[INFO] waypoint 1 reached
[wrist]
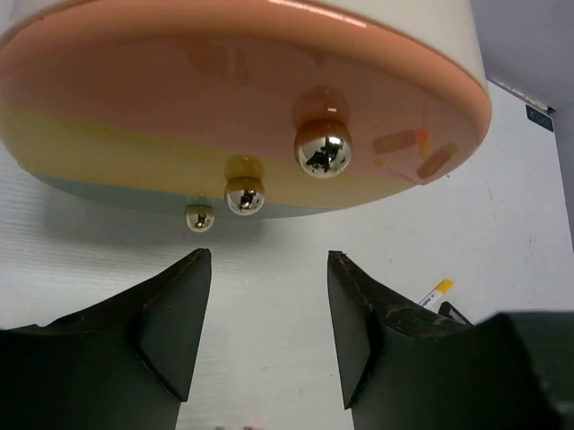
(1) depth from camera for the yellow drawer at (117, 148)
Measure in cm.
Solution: approx. 15.1 centimeters
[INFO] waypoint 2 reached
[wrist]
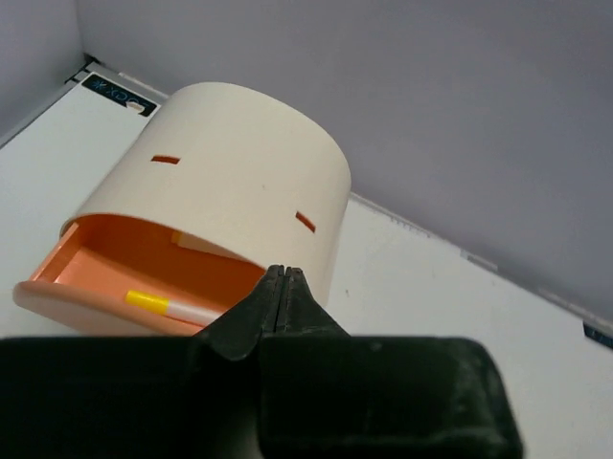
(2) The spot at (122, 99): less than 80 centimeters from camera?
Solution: yes
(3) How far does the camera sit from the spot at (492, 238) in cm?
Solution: approx. 66.9 centimeters
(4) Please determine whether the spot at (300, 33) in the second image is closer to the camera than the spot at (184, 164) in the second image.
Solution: no
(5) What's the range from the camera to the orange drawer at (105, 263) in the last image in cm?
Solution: approx. 28.8 centimeters
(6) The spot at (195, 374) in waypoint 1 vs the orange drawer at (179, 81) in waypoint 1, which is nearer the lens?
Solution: the orange drawer at (179, 81) in waypoint 1
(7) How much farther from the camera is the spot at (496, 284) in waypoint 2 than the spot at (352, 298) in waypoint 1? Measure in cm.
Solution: 58.7 centimeters
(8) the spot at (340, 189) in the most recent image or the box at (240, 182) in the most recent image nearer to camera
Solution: the box at (240, 182) in the most recent image
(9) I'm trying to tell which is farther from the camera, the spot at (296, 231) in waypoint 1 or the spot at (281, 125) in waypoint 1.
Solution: the spot at (296, 231) in waypoint 1
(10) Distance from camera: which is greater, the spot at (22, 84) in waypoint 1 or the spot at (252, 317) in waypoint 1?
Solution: the spot at (252, 317) in waypoint 1
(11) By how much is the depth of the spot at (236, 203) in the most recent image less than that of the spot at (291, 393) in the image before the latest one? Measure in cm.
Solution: 7.4 centimeters
